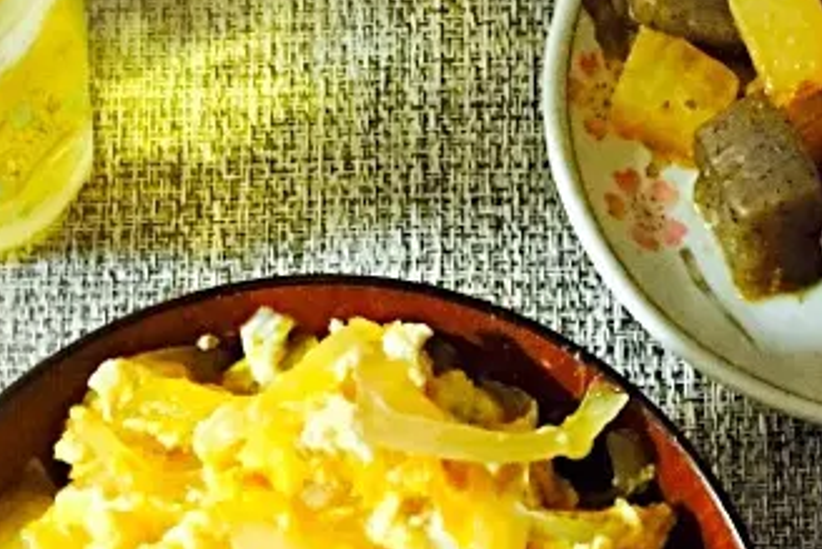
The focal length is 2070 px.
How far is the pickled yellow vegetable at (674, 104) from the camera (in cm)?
40.1
